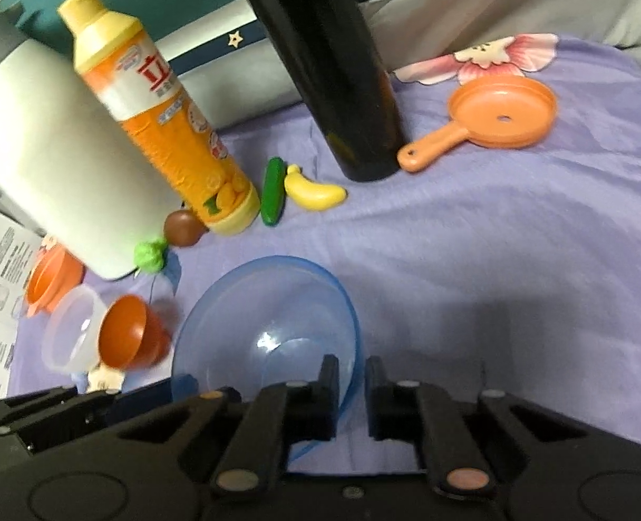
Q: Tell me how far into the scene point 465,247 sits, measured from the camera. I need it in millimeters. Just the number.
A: 237
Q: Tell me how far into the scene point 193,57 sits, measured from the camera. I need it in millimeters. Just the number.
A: 334
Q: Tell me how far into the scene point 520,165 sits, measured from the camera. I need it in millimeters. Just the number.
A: 250
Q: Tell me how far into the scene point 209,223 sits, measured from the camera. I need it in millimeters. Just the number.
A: 328
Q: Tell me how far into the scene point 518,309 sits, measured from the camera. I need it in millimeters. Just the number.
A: 201
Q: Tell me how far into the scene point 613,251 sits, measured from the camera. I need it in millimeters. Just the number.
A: 190
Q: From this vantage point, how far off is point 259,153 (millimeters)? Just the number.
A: 388
